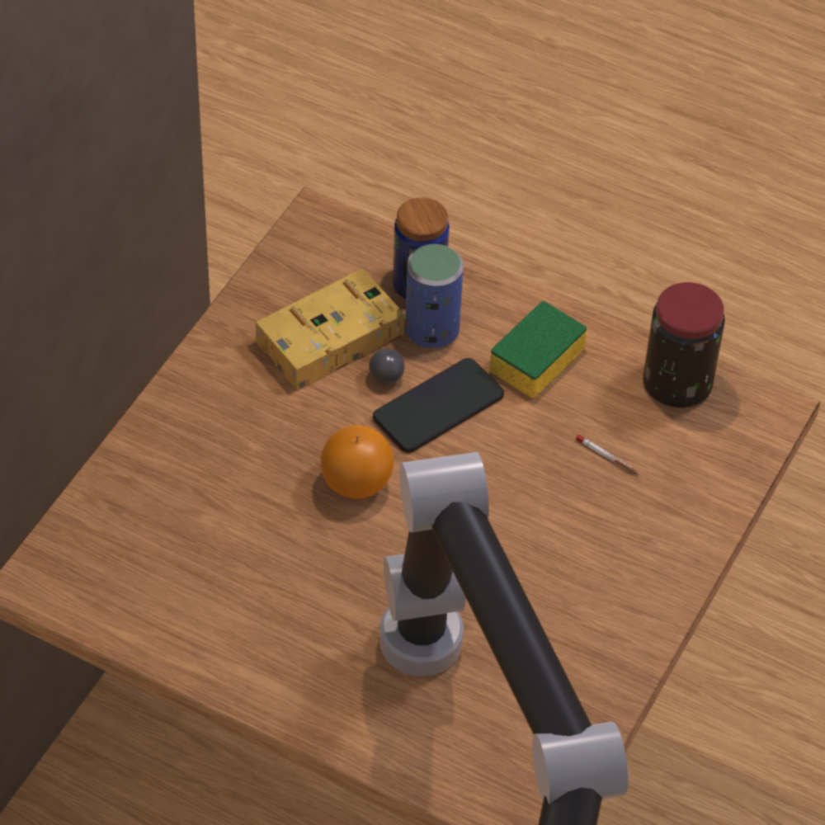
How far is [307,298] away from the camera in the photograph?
3.046 meters

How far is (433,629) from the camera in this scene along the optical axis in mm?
2725

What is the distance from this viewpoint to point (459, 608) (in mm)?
2689

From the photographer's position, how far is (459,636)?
2755mm

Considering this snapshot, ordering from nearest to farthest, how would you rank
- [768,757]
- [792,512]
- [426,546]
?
1. [426,546]
2. [768,757]
3. [792,512]

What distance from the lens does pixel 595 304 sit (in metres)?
4.193

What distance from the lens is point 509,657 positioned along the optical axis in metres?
2.392

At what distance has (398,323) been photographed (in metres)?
3.041

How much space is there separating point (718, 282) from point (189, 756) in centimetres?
124.3

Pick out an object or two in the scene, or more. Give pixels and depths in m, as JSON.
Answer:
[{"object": "sponge", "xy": [538, 349], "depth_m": 3.003}, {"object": "phone", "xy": [438, 405], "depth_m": 2.988}]

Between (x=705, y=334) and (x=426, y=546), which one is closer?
(x=426, y=546)

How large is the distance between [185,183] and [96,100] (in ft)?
1.117

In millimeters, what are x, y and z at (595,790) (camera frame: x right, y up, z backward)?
(169, -350, -2349)

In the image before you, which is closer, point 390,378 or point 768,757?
point 390,378

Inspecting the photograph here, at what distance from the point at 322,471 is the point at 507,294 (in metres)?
0.378

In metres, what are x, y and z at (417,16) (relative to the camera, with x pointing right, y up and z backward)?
(0.008, 0.721, -4.617)

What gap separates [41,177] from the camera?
290.5 centimetres

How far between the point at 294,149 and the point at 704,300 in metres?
1.602
